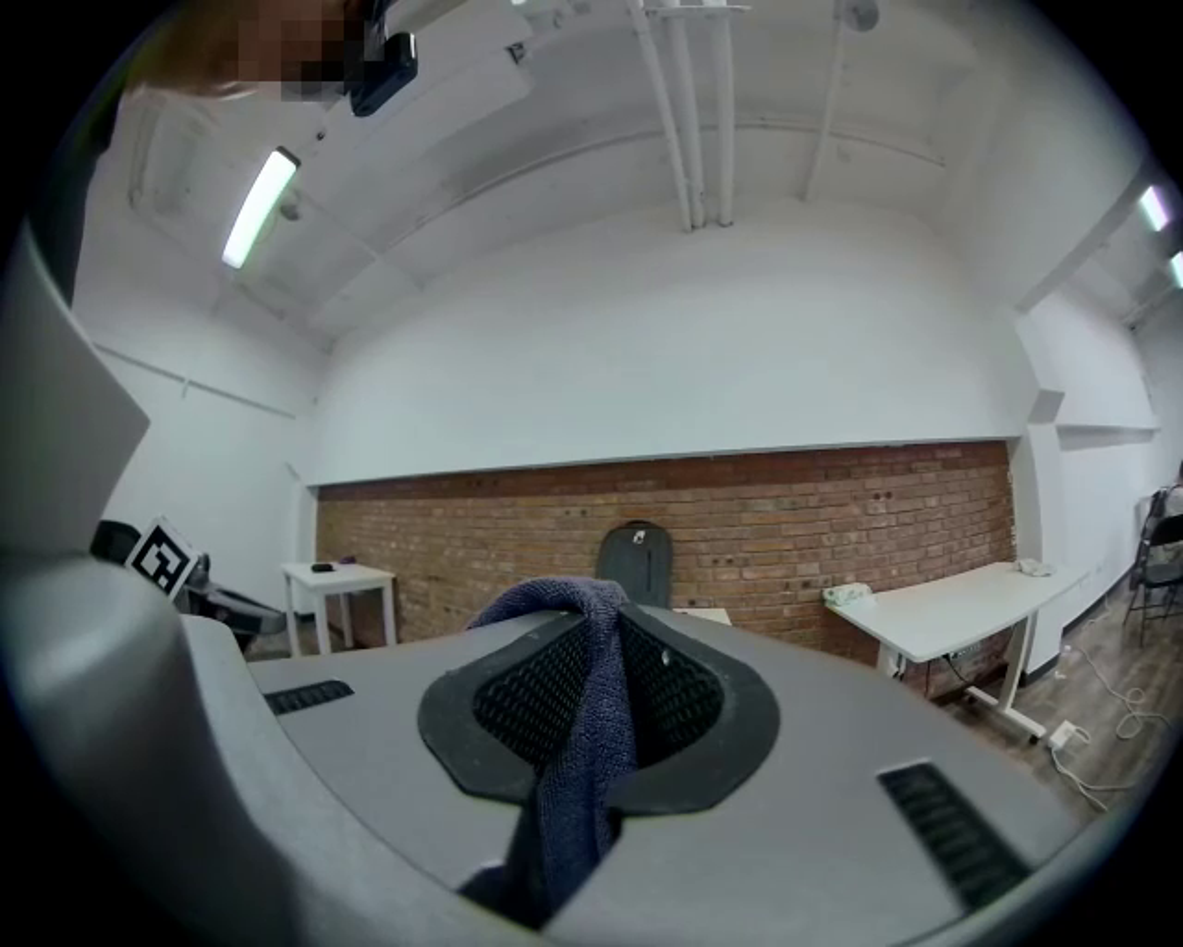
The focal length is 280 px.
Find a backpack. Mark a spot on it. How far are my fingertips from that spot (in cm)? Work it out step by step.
Where the fingertips would meet: at (586, 602), depth ~ 10.7 cm
Backpack: at (634, 553), depth ~ 106.1 cm
Ahead = object depth - fingertip depth = 106.1 - 10.7 = 95.4 cm
Right of the fingertips ~ 12.9 cm
Down from the fingertips ~ 27.2 cm
Straight-line distance = sqrt(ahead**2 + right**2 + down**2) = sqrt(95.4**2 + 12.9**2 + 27.2**2) = 100.0 cm
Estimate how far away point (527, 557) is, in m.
1.372
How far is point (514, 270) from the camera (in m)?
1.566
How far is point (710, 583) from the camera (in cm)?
110.8
